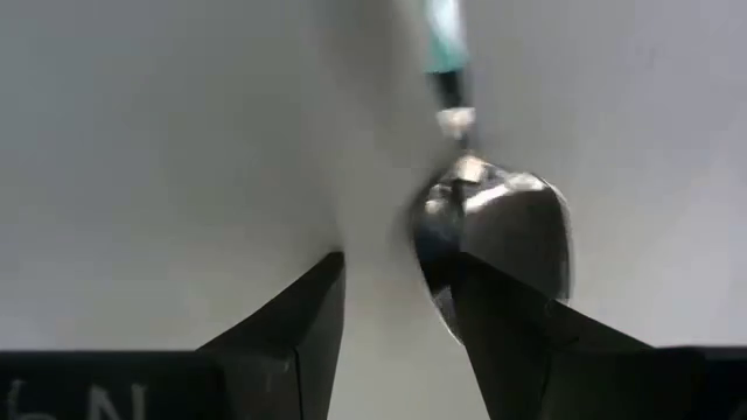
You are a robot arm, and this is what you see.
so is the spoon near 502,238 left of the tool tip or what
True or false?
False
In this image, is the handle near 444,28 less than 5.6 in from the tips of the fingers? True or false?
True
